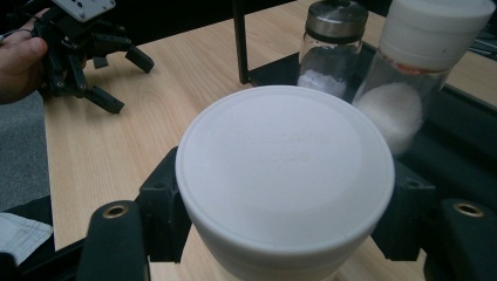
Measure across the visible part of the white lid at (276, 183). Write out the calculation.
True size: about 5.8 cm
Edges: (177, 183), (393, 183)
Apparent size = 393 - 177 = 216 px
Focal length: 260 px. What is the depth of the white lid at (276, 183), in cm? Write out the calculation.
Depth = focal length * true size / apparent size = 260 * 5.8 / 216 = 7.0 cm
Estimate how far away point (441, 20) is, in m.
0.138
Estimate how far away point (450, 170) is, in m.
0.221
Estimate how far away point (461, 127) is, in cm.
25.6
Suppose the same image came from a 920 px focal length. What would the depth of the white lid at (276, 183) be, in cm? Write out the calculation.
Depth = focal length * true size / apparent size = 920 * 5.8 / 216 = 24.7 cm
